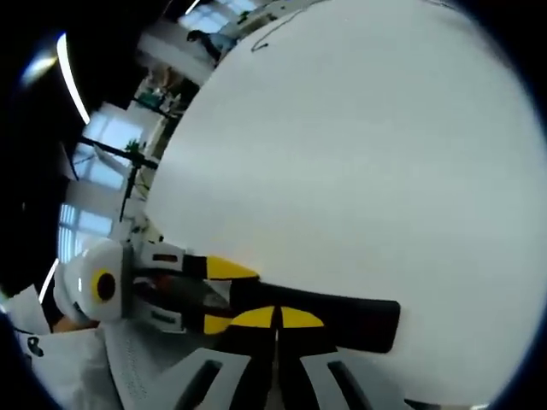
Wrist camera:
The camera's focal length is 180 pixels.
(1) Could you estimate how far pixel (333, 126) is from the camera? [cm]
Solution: 16.3cm
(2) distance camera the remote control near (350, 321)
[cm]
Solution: 10.0cm
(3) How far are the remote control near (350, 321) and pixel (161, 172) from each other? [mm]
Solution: 724mm
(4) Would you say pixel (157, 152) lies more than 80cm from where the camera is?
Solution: yes
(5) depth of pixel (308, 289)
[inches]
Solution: 5.5in
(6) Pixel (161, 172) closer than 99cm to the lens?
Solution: yes
